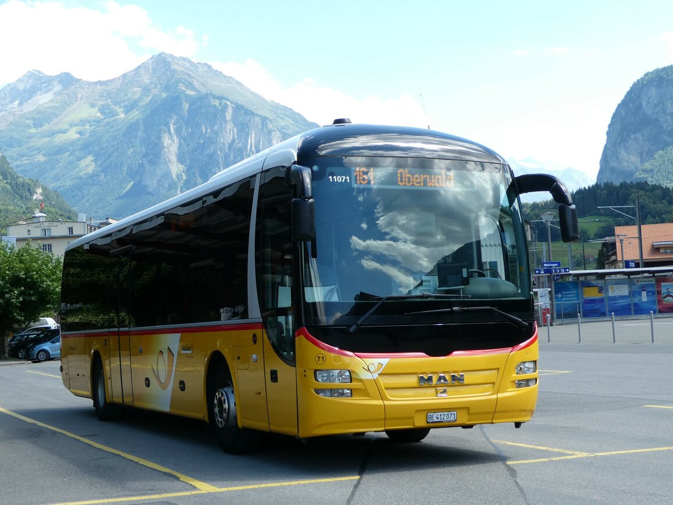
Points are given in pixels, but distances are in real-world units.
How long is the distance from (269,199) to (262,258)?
1.91 feet

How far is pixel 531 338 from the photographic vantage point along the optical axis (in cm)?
866

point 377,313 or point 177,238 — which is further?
point 177,238

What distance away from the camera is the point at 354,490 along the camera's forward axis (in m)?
7.23

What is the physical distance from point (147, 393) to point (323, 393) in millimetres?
5399

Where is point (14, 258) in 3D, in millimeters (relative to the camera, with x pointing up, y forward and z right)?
(-360, 53857, -18990)

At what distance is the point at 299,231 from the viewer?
7.55 metres

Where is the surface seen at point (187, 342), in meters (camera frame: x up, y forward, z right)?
(-1.07, 10.83, -1.77)

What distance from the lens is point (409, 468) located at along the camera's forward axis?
833 cm

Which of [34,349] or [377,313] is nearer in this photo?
[377,313]

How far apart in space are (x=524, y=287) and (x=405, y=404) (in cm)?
170

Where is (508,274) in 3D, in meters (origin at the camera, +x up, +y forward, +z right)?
(-0.21, 8.64, 1.62)

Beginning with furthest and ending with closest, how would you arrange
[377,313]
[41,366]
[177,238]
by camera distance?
1. [41,366]
2. [177,238]
3. [377,313]

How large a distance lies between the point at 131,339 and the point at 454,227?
255 inches

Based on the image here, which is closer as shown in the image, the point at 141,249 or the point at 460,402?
the point at 460,402

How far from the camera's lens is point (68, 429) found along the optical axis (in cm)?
1371

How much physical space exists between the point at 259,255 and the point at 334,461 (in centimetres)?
214

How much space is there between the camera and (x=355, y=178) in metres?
8.40

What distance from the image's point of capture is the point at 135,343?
13161mm

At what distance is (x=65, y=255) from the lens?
18.4m

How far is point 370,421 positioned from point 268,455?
202 centimetres

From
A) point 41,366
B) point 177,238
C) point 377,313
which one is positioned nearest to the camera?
point 377,313

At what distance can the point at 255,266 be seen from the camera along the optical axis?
9030mm
